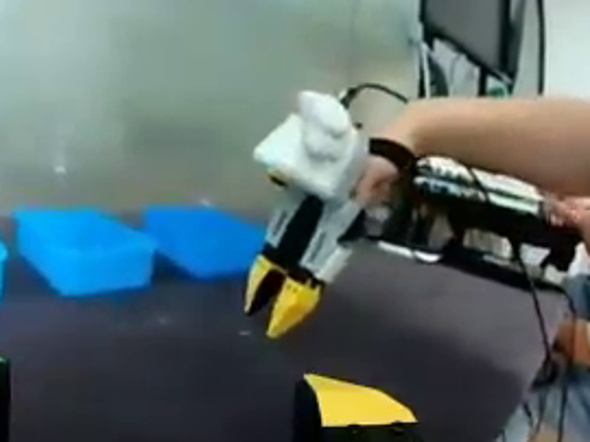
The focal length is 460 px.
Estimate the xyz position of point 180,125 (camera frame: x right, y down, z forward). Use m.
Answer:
(-0.219, -0.184, 0.860)

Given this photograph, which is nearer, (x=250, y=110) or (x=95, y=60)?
(x=95, y=60)

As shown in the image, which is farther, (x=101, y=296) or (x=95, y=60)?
(x=95, y=60)

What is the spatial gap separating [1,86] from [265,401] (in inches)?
23.56

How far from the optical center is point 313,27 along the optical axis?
1.085 metres

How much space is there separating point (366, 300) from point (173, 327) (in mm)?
260

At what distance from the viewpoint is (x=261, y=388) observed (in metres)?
0.338

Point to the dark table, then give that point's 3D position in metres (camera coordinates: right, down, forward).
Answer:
(103, 414), at (-0.113, 0.127, 0.259)

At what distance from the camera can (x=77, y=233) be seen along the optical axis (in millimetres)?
542

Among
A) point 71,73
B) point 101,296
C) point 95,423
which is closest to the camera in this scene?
point 95,423

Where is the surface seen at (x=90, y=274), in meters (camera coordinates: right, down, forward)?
(-0.199, 0.056, 0.424)

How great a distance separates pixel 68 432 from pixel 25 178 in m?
0.553

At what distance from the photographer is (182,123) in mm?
863

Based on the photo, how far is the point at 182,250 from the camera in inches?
21.88

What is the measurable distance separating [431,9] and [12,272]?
78.8 centimetres

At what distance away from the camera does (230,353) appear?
0.382 meters

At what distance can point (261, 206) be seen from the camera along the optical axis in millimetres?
1095

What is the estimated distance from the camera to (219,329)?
0.422 meters
